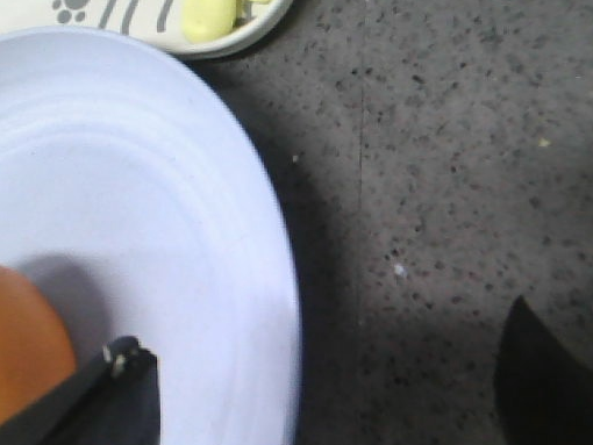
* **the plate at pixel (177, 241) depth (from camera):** 19.9 centimetres
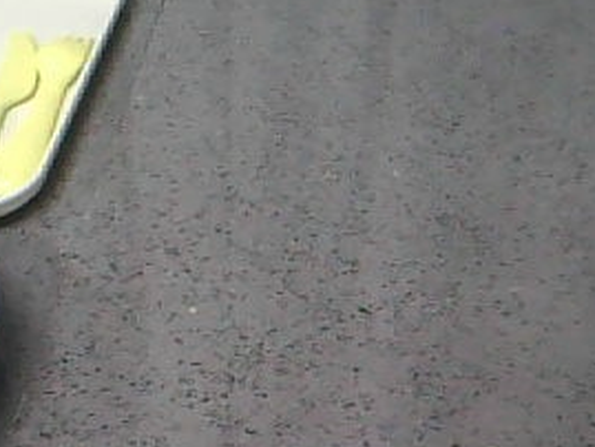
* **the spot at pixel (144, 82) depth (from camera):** 57.1 centimetres
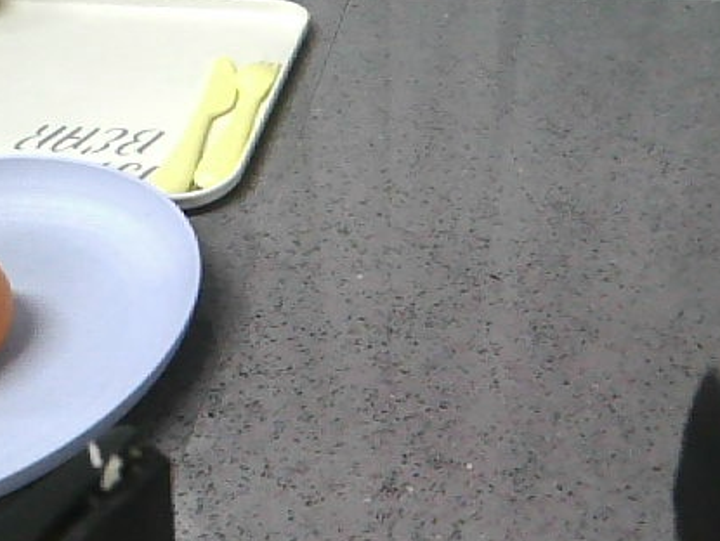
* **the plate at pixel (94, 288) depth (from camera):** 42.1 centimetres
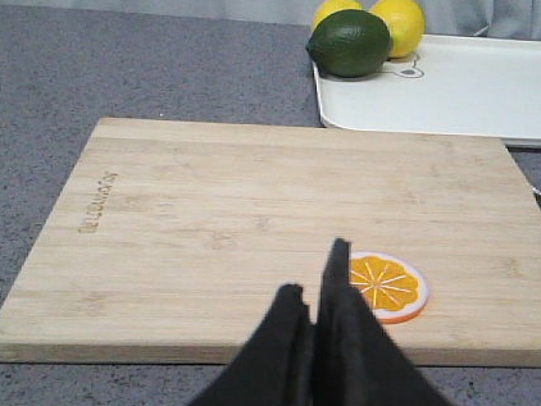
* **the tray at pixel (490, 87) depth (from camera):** 64.8 centimetres
